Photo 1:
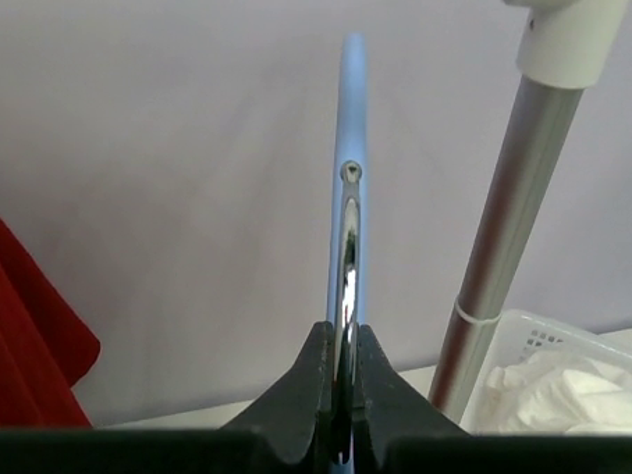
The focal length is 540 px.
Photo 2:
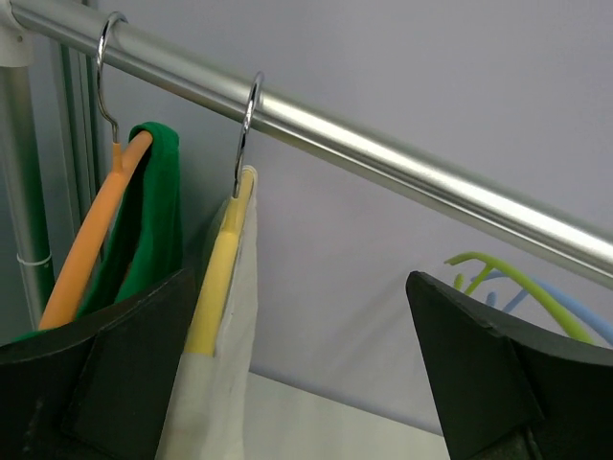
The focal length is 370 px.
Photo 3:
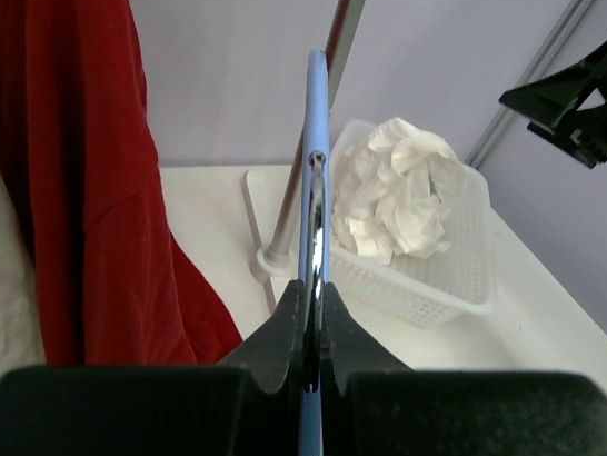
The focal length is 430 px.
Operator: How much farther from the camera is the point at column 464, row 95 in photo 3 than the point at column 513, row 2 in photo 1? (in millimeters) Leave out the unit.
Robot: 693
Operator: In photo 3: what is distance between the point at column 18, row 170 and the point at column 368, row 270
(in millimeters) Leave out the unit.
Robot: 373
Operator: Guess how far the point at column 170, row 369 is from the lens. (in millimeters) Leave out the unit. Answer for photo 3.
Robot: 35
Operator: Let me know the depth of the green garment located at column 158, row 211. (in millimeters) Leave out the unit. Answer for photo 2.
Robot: 278
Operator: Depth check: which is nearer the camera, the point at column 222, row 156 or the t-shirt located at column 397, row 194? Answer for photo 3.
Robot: t-shirt located at column 397, row 194
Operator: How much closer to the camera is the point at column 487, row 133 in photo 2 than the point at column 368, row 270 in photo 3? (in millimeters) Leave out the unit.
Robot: 151
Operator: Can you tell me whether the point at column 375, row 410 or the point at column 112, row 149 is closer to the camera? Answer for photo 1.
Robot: point at column 375, row 410
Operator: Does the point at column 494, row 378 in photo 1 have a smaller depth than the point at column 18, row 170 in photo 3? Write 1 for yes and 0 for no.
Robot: 0
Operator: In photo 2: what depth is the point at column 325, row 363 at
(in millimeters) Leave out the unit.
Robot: 605
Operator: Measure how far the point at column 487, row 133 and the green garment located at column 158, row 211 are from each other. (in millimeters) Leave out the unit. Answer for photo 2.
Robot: 302
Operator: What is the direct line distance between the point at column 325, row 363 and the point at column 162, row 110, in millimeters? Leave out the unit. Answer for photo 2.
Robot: 440
